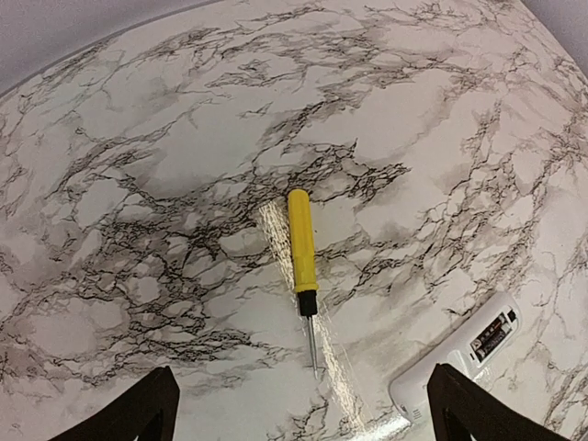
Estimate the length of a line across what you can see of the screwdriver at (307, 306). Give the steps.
Real span ≈ 14.7 cm
Edges: (297, 189), (314, 375)
Apparent span = √((314 − 297)² + (375 − 189)²) = 187 px
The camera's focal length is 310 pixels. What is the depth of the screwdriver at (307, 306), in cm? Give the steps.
Depth = focal length × real span ÷ apparent span = 310 × 14.7 ÷ 187 = 24.4 cm
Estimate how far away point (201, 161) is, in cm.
26.4
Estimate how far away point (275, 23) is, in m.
0.326
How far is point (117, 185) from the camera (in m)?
0.251
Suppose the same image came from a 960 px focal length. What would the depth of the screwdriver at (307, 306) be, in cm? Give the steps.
Depth = focal length × real span ÷ apparent span = 960 × 14.7 ÷ 187 = 75.5 cm
